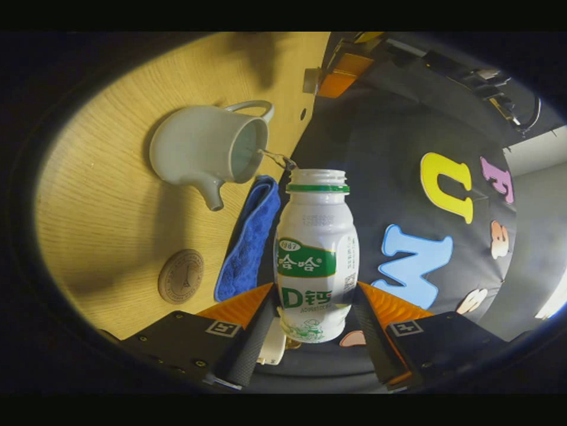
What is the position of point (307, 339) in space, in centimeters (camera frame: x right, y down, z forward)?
(1.7, 12.0, 11.3)

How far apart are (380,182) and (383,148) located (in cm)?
14.7

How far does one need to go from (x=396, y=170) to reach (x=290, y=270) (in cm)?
57.3

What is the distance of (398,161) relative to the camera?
19.38 inches

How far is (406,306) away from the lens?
0.078 meters

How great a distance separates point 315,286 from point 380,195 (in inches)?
20.06

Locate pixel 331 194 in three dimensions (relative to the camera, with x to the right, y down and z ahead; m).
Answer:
(0.028, -0.012, 0.103)

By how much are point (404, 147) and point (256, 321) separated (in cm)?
68.9

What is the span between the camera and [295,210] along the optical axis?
0.108 metres

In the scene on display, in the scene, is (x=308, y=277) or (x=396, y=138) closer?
(x=308, y=277)

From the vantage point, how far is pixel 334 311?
0.109 metres

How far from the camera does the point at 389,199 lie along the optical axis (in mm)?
499

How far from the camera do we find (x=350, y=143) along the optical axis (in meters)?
0.530

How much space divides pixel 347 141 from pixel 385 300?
1.902 feet

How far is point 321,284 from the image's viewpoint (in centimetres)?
10.2

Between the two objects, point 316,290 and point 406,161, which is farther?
point 406,161

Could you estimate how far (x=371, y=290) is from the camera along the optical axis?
0.111 metres

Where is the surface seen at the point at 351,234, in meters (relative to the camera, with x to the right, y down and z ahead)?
(0.043, 0.015, 0.106)

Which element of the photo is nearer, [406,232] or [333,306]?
[333,306]

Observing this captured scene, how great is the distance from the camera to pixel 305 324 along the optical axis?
0.112m

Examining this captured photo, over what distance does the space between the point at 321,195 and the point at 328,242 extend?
31 millimetres
